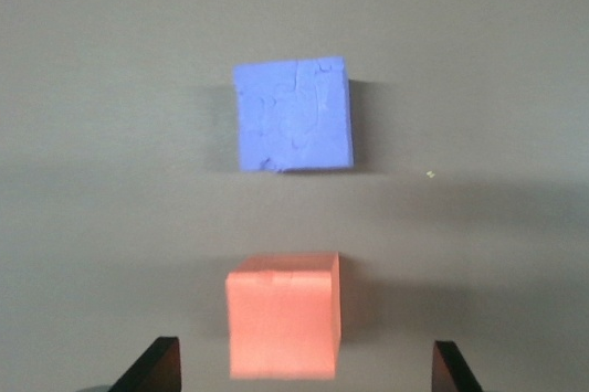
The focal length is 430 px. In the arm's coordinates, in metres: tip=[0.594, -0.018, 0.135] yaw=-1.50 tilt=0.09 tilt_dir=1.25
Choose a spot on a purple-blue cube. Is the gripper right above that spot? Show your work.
Purple-blue cube: at (292, 103)
Spot straight below the gripper: (327, 304)
Gap right in the image ≈ -0.016 m
Gap up in the image ≈ 0.112 m
Image right, in the arm's axes = (cos(yaw), sin(yaw)) = (cos(-1.50), sin(-1.50)) = (0.071, -0.997)
Image up, in the arm's axes = (-sin(yaw), cos(yaw)) = (0.997, 0.071)
Move = gap right * image right + gap up * image up = -0.016 * (0.071, -0.997) + 0.112 * (0.997, 0.071) = (0.111, 0.024) m
New position = tip + move = (0.594, -0.018) + (0.111, 0.024) = (0.705, 0.006) m
Distance to move = sqrt(0.111^2 + 0.024^2) = 0.114 m
Lined up (within 0.02 m)? 0.114 >= 0.02, so no
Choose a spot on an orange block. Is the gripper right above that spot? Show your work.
Orange block: at (282, 296)
Spot straight below the gripper: (327, 304)
Gap right in the image ≈ -0.026 m
Gap up in the image ≈ 0.005 m
Image right, in the arm's axes = (cos(yaw), sin(yaw)) = (cos(-1.50), sin(-1.50)) = (0.071, -0.997)
Image up, in the arm's axes = (-sin(yaw), cos(yaw)) = (0.997, 0.071)
Move = gap right * image right + gap up * image up = -0.026 * (0.071, -0.997) + 0.005 * (0.997, 0.071) = (0.003, 0.026) m
New position = tip + move = (0.594, -0.018) + (0.003, 0.026) = (0.597, 0.008) m
Distance to move = sqrt(0.003^2 + 0.026^2) = 0.026 m
Lined up (within 0.02 m)? 0.026 >= 0.02, so no
